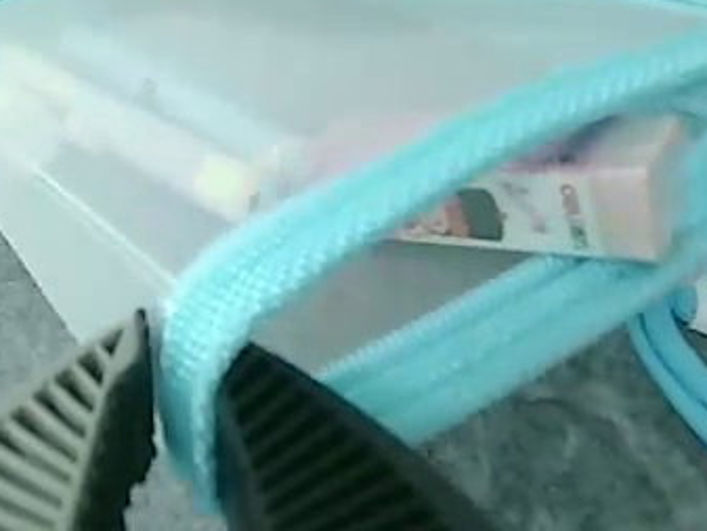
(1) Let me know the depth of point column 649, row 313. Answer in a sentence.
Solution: That's 21.7 cm.
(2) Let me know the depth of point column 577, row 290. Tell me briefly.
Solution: Looks like 15.0 cm.
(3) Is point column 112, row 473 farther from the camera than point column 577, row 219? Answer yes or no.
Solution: no
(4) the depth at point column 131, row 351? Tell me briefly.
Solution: Maybe 11.5 cm.
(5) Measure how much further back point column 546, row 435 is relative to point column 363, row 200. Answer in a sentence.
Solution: It's 8.4 cm farther away.
